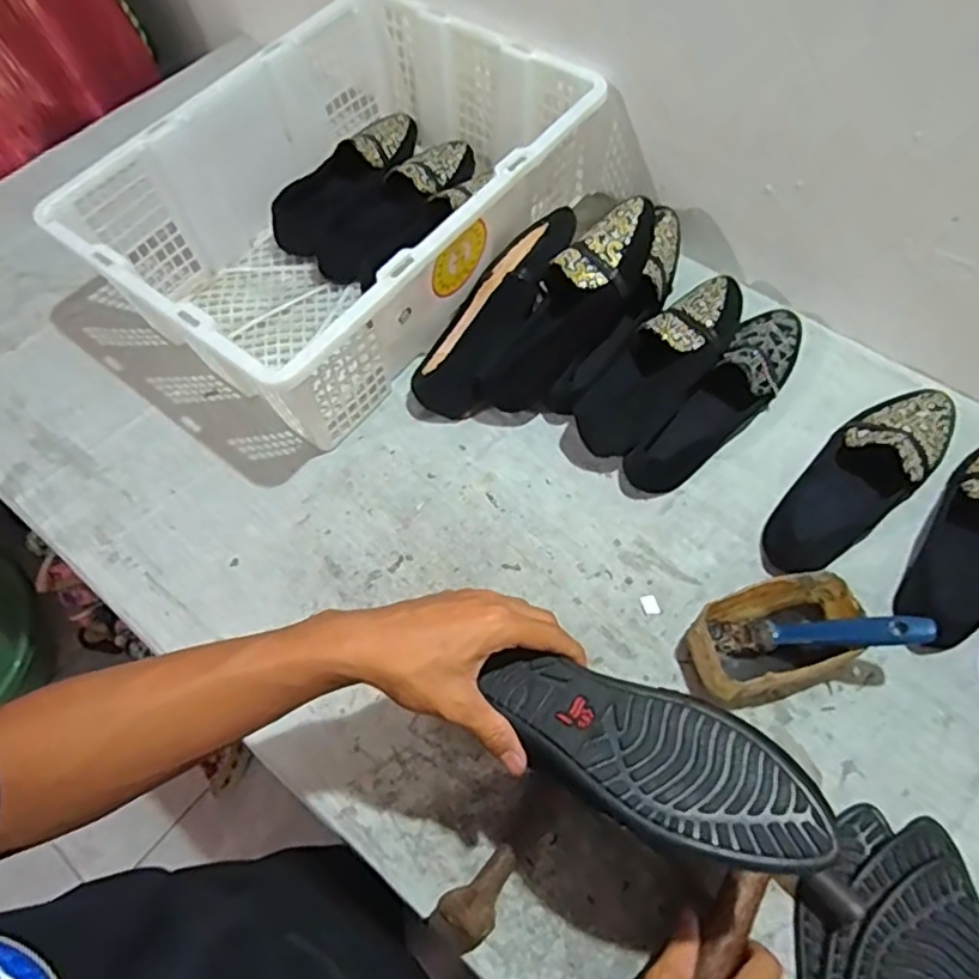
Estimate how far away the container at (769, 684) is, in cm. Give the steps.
Opposite edges: (693, 671), (860, 605)
True size across the line of sight ≈ 14.7 cm
Size in pixels = √((860 - 693)² + (671 - 605)²) = 180 px
Focal length ≈ 710 px
Distance = focal length · true size / size in pixels = 710 · 14.7 / 180 = 58.0 cm
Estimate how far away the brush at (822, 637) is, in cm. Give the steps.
Opposite edges: (713, 640), (936, 627)
True size across the line of sight ≈ 17.5 cm
Size in pixels = √((936 - 713)² + (640 - 627)²) = 223 px
Distance = focal length · true size / size in pixels = 710 · 17.5 / 223 = 55.7 cm
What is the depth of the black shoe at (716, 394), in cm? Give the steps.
Opposite edges: (796, 314), (641, 491)
True size across the line of sight ≈ 23.0 cm
Size in pixels = √((796 - 641)² + (491 - 314)²) = 235 px
Distance = focal length · true size / size in pixels = 710 · 23.0 / 235 = 69.5 cm
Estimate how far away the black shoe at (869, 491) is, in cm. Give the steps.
Opposite edges: (944, 393), (768, 570)
True size across the line of sight ≈ 22.8 cm
Size in pixels = √((944 - 768)² + (570 - 393)²) = 250 px
Distance = focal length · true size / size in pixels = 710 · 22.8 / 250 = 64.8 cm
